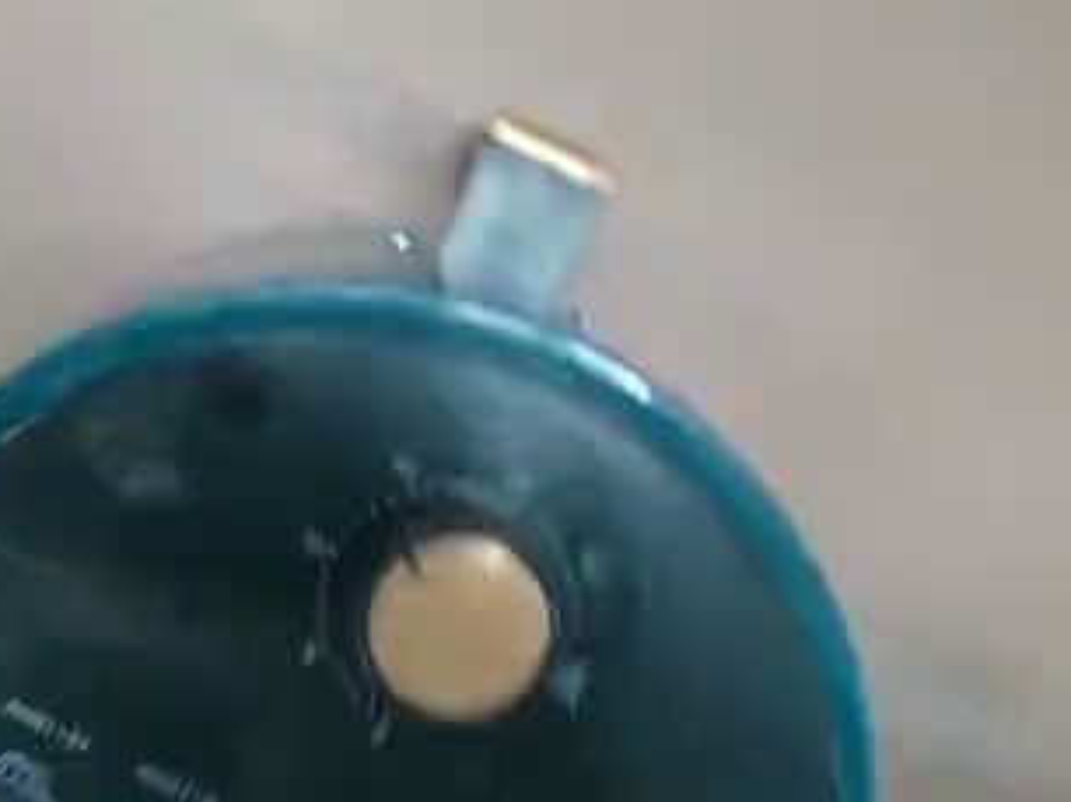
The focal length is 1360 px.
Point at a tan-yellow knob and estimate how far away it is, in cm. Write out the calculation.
Location: (460, 611)
Edges: (460, 534), (460, 719)
Apparent size = 719 - 534 = 185 px
Physical size ~ 3.2 cm
Depth = focal length * physical size / apparent size = 1360 * 3.2 / 185 = 23.5 cm
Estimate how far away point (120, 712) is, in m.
0.247
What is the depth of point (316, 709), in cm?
24.8
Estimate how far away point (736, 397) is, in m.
0.508
